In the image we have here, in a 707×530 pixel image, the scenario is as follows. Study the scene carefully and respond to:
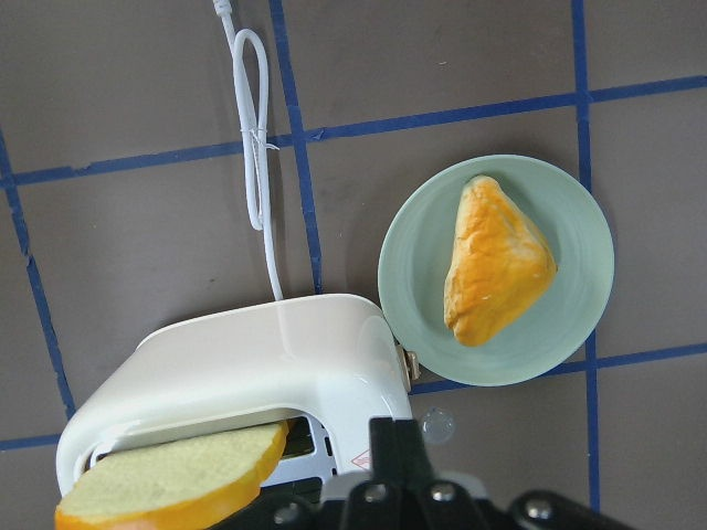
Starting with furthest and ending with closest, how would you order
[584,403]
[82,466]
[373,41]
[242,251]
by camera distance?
[584,403] → [242,251] → [373,41] → [82,466]

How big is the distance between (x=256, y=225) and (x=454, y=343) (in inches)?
7.99

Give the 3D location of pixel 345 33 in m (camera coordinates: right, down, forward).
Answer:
(-0.012, -0.181, 0.405)

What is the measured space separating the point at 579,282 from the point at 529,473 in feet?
0.648

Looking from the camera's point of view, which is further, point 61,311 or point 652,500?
point 652,500

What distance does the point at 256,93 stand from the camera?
0.411 meters

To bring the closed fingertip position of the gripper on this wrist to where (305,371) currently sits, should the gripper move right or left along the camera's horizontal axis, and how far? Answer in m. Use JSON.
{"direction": "left", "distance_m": 0.044}

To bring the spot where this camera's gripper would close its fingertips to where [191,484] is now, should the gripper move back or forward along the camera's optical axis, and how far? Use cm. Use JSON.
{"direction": "forward", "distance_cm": 8.9}

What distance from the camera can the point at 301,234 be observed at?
441 mm

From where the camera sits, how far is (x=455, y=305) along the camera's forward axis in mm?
421

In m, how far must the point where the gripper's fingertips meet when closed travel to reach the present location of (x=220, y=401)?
0.172

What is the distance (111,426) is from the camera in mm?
300

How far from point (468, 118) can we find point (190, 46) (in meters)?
0.231

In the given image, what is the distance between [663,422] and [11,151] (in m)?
0.635

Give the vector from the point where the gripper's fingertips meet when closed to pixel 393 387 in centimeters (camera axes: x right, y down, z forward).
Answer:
(1.0, 1.9, 16.1)

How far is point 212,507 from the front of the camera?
237 millimetres

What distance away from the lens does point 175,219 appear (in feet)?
1.430

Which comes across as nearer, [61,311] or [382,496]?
[382,496]

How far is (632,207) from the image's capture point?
1.451 feet

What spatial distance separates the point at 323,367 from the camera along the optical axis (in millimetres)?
309

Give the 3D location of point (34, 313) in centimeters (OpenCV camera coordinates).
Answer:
(-29.1, 4.6, 45.5)

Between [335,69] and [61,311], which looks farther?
[61,311]

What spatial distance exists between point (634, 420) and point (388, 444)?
446 mm

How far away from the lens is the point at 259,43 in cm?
40.1

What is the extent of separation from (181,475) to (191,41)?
1.054 feet

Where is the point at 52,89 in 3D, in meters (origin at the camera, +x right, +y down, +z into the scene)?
(-0.249, -0.139, 0.410)

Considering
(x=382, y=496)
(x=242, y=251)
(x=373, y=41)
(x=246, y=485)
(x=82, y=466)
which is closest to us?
(x=382, y=496)
